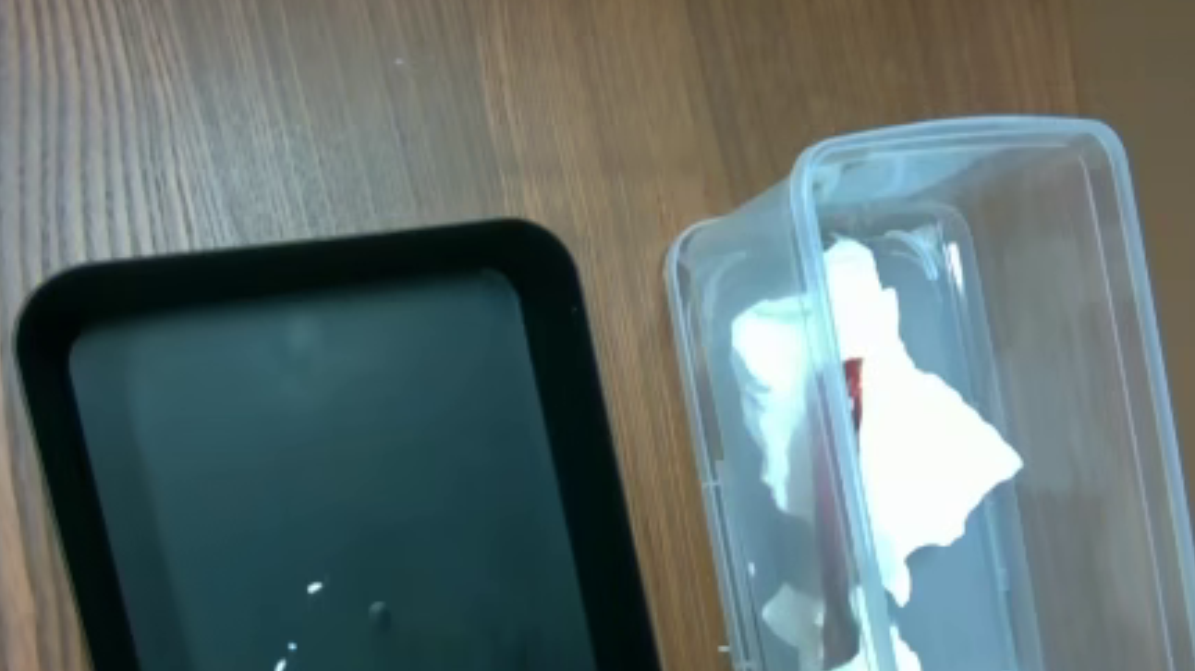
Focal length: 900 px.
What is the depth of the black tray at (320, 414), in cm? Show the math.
Physical span ≈ 19.8 cm
Edges: (92, 653), (630, 541)
Span in the image = √((630 − 92)² + (653 − 541)²) = 550 px
Depth = focal length × physical span / span in the image = 900 × 19.8 / 550 = 32.4 cm
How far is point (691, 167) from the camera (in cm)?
41.9
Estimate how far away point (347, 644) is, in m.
0.34
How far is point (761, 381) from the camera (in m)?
0.38
